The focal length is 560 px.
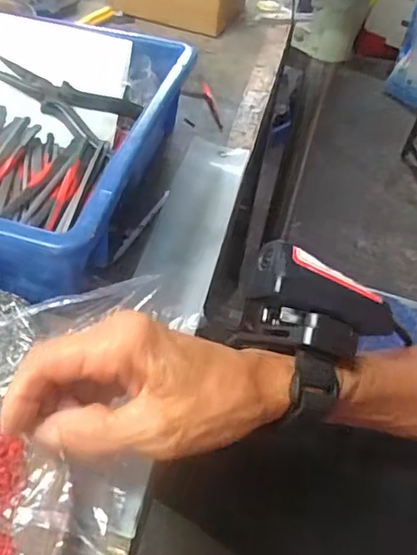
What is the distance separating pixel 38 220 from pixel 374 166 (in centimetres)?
142.1

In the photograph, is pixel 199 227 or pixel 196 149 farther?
pixel 196 149

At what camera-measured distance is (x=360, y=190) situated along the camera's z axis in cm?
154.8

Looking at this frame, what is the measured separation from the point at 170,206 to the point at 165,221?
16 mm

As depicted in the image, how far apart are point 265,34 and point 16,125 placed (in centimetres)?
41.3

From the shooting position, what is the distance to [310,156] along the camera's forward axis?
157.9 cm

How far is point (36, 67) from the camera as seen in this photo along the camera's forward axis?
49.2 centimetres

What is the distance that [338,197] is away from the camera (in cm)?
150.1

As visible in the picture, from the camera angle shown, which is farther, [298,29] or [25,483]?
[298,29]

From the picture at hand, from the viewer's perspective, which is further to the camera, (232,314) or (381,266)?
(381,266)

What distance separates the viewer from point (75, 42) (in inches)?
18.85

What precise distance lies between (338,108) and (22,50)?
52.31 inches

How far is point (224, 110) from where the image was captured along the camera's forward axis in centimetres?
55.3

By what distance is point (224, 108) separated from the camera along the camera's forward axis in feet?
1.823

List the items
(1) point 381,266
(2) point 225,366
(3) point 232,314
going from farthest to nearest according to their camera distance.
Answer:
(1) point 381,266, (3) point 232,314, (2) point 225,366

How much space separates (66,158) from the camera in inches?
14.98

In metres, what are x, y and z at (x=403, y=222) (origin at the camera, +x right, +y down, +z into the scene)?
(0.489, -0.146, 1.455)

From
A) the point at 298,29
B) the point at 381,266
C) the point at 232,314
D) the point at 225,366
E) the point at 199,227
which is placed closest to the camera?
the point at 225,366

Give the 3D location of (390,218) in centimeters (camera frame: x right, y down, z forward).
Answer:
(46.1, -15.8, 146.5)

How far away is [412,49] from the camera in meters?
1.734

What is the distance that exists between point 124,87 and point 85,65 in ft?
0.157

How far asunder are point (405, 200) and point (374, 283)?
1.128 feet

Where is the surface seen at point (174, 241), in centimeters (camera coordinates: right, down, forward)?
(-2.6, -2.9, 41.8)
